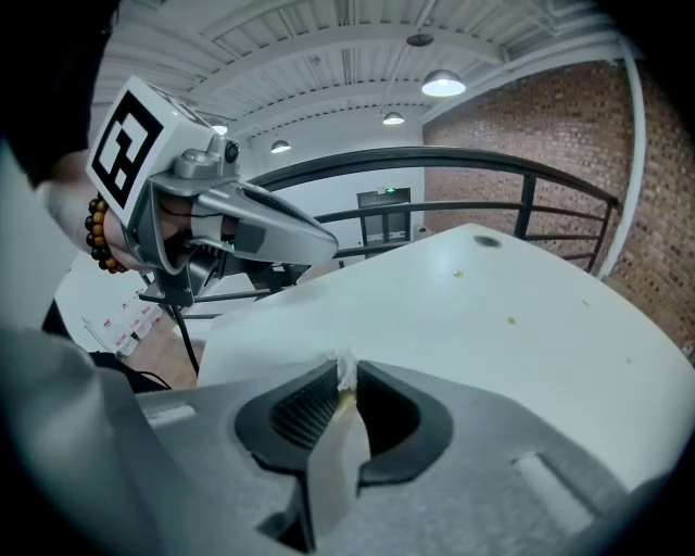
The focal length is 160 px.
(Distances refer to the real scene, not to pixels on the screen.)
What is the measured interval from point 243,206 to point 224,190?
0.081 ft

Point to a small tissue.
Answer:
[342, 368]

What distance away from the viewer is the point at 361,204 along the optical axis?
5.59 meters

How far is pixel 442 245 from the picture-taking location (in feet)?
0.93

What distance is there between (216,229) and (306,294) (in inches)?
6.02

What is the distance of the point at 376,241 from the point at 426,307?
7001 mm

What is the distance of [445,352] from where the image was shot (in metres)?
0.13

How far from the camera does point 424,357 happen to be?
127mm

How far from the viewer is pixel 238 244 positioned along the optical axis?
0.312 ft

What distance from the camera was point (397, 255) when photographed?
280mm

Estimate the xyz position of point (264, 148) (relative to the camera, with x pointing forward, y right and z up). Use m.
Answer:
(4.119, -2.721, 4.332)

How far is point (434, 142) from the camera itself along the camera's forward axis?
11.535 feet

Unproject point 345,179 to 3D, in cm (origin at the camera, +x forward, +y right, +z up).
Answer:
(493.2, -8.9, 338.1)

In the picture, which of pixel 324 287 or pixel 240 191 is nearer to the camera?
pixel 240 191

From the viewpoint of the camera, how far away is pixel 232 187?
102 mm

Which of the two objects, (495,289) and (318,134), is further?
(318,134)

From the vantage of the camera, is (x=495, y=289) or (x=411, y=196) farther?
(x=411, y=196)

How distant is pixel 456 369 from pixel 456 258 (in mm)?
192
